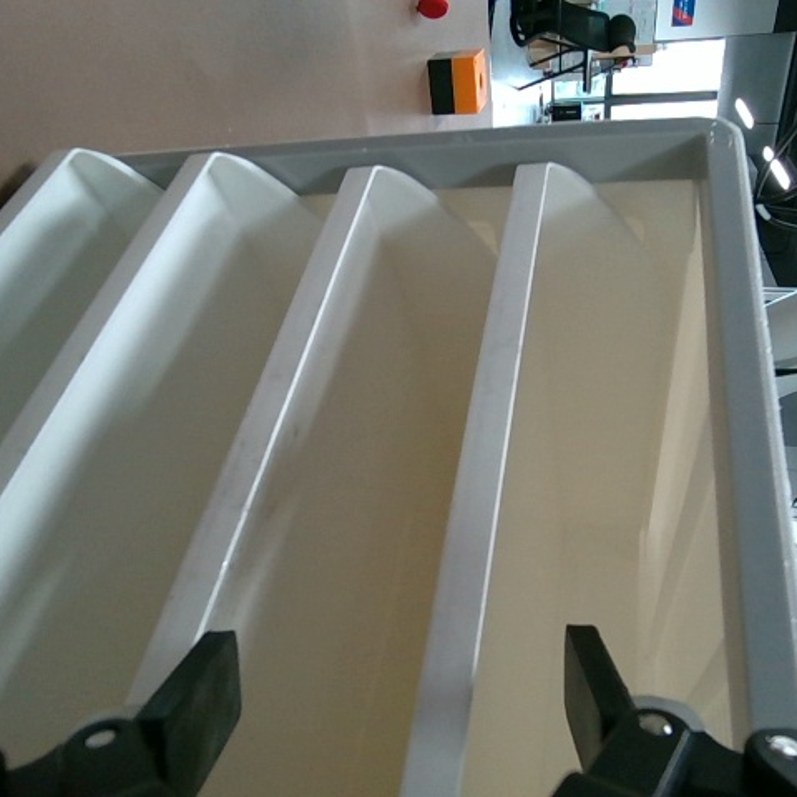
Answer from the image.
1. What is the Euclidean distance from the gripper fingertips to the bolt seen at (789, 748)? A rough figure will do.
0.09 m.
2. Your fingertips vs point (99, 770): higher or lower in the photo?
Higher.
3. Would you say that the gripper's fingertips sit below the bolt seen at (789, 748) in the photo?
No.
